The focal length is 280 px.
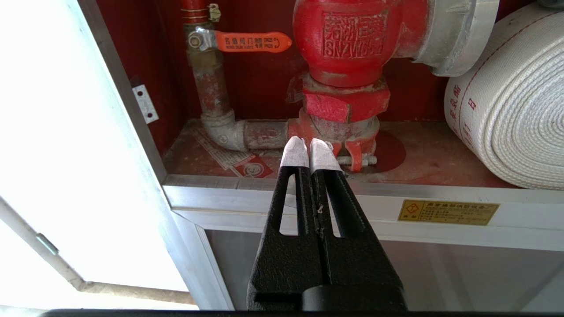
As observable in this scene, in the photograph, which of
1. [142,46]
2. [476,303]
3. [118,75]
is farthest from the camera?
[476,303]

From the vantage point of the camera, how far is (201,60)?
11.92 inches

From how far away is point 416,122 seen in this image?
0.413 m

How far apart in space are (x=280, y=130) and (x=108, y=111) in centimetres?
18.5

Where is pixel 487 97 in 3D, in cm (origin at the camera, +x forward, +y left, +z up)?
(26.7, -19.1, 5.8)

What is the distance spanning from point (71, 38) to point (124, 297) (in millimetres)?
1109

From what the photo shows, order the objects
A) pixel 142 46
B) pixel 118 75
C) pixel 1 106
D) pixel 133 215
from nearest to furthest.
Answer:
pixel 118 75
pixel 142 46
pixel 1 106
pixel 133 215

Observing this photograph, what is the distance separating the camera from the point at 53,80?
0.510m

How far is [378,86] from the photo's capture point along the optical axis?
0.288 metres

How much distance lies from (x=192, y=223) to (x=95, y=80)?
0.653ft

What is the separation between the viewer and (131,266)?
0.945 metres

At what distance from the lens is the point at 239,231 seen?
1.199 ft

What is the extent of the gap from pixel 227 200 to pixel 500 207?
0.944ft

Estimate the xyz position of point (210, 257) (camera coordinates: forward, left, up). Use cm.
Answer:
(41.5, 10.9, -14.3)

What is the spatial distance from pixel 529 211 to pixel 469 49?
0.177 meters

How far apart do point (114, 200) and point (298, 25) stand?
67.4 centimetres

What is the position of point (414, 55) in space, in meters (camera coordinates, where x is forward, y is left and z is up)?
(0.267, -0.122, 0.098)

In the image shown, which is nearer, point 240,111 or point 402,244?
point 402,244

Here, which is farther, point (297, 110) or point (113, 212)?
point (113, 212)

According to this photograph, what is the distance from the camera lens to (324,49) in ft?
0.820

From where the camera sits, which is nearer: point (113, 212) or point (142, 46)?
point (142, 46)

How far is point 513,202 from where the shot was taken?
281 millimetres

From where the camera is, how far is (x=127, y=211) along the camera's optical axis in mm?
738
